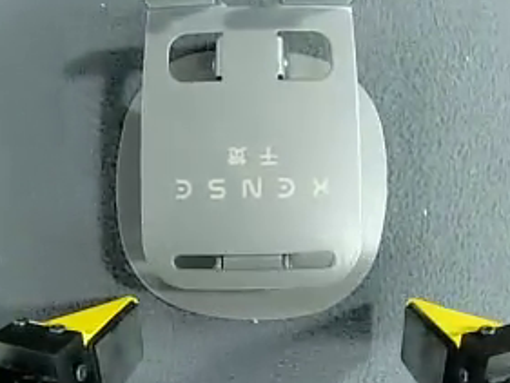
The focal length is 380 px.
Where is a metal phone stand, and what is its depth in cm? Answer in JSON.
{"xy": [253, 115], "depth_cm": 9.9}
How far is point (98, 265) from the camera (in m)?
0.11
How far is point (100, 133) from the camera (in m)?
0.11
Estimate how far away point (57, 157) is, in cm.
11.3
